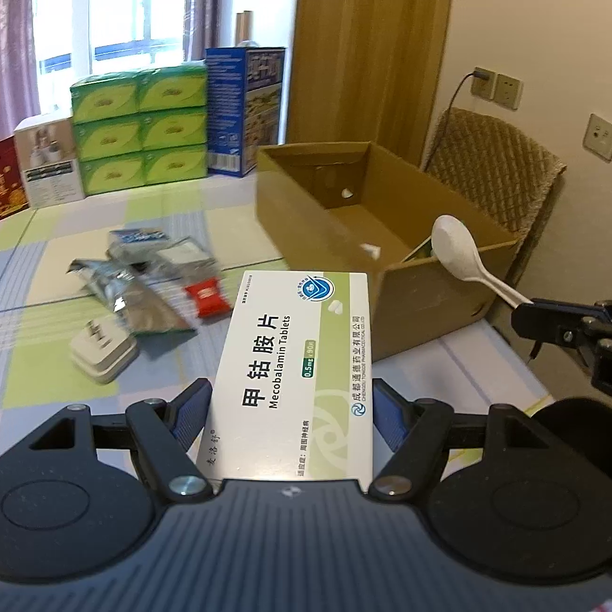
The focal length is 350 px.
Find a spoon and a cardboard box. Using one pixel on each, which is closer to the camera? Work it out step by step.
Spoon: pixel (453, 243), depth ≈ 19.9 cm
Cardboard box: pixel (291, 413), depth ≈ 13.7 cm
Depths: 13.7 < 19.9
Closer: cardboard box
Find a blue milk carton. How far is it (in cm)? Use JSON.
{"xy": [244, 75], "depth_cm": 55.8}
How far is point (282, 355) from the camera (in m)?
0.156
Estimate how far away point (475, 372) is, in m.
0.361
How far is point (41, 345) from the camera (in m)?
0.342
